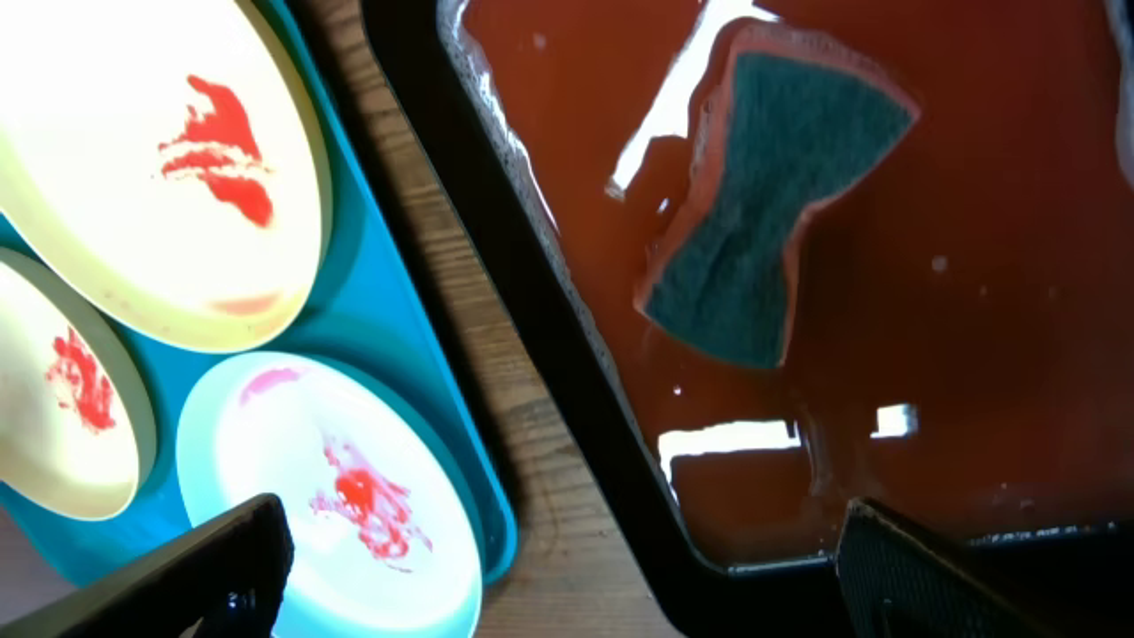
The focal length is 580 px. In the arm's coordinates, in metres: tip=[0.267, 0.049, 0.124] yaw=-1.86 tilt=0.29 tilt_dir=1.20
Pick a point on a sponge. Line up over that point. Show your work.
Sponge: at (773, 202)
Where the gripper would land: (656, 305)
Offset right in the image: about 0.030 m
Offset up in the image: about 0.035 m
Image right, in the arm's axes = (cos(yaw), sin(yaw)) = (cos(-1.86), sin(-1.86)) = (-0.285, -0.958)
Image up, in the arm's axes = (-sin(yaw), cos(yaw)) = (0.958, -0.285)
Move = offset right * image right + offset up * image up = 0.030 * (-0.285, -0.958) + 0.035 * (0.958, -0.285) = (0.025, -0.039) m
New position = tip + move = (0.267, 0.049) + (0.025, -0.039) = (0.292, 0.010) m
Length of the move = sqrt(0.025^2 + (-0.039)^2) = 0.046 m
Lined up before moving (within 0.02 m)? 0.046 >= 0.02, so no
